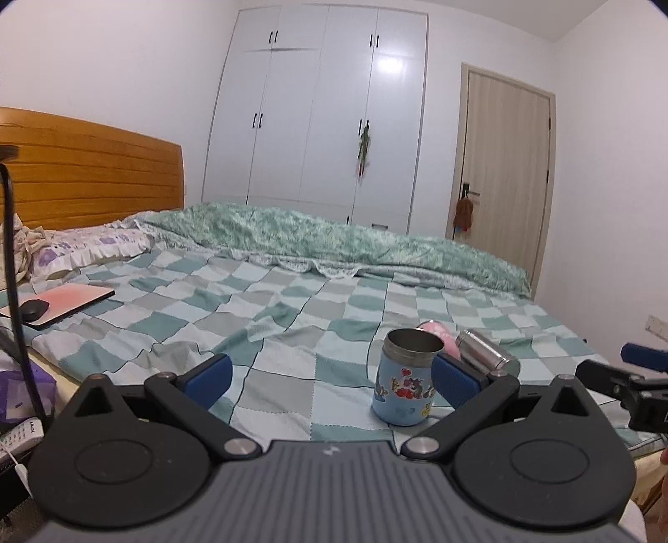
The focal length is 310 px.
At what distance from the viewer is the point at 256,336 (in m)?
0.562

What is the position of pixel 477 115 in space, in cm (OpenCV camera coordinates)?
(110.7, -129.3, 203.3)

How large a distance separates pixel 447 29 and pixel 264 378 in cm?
288.9

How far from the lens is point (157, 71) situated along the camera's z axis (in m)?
1.444

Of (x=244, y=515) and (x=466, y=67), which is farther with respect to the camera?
(x=466, y=67)

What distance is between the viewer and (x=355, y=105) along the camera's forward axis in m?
2.139

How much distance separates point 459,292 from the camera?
108.3 centimetres

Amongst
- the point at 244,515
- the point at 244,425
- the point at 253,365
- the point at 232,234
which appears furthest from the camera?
the point at 232,234

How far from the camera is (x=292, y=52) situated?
2.086m

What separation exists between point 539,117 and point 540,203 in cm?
75.6

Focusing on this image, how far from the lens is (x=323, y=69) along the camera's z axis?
2097mm

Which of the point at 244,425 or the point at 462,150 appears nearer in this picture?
the point at 244,425

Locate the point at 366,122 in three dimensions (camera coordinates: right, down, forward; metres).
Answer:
(0.228, -1.204, 2.159)

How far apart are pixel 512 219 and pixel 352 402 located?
231.0 cm

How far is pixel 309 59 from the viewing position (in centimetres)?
208.9

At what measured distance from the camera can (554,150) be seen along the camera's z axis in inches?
78.08

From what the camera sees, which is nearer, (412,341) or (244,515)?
(244,515)

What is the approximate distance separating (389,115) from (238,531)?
98.21 inches

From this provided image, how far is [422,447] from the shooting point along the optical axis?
0.198 feet

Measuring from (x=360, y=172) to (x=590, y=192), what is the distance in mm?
1736

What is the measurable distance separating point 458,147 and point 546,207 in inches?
35.24

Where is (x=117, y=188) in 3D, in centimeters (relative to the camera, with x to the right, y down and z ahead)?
(-117.6, -49.3, 132.4)

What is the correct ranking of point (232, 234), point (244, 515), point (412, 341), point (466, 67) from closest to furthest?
1. point (244, 515)
2. point (412, 341)
3. point (232, 234)
4. point (466, 67)
